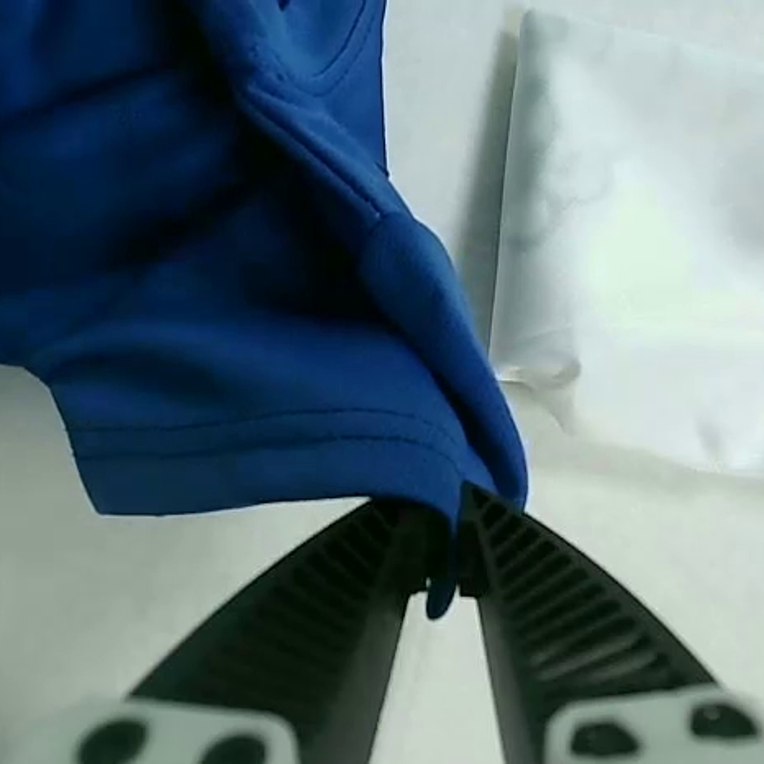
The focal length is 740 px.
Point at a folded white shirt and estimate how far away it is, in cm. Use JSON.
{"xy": [720, 279], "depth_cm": 23.3}
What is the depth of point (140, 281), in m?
0.177
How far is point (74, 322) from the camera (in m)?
0.173
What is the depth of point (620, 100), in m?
0.228
